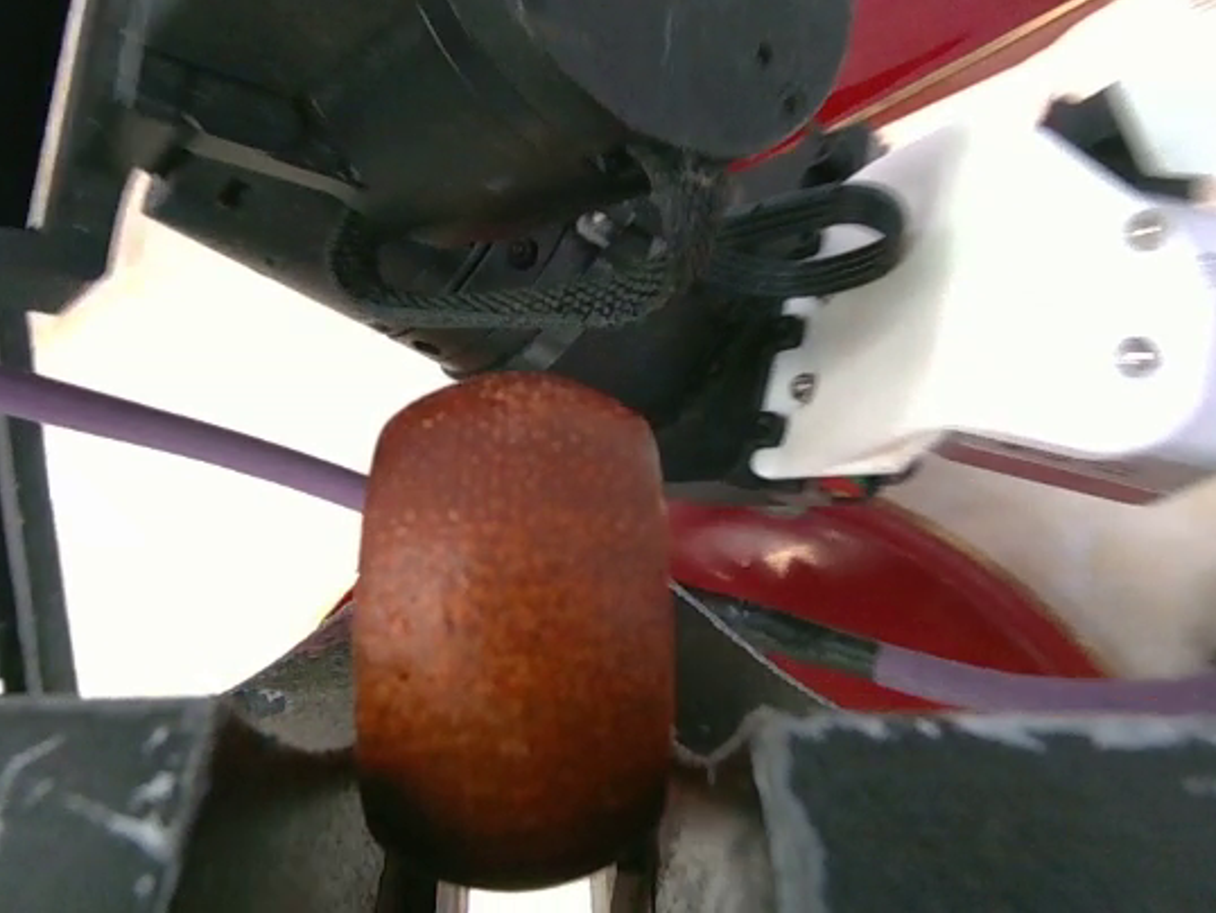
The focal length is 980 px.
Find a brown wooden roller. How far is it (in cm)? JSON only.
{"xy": [509, 595], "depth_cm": 6.2}
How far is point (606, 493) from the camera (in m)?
0.069
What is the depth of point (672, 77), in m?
0.097
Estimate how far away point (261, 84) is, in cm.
11.9
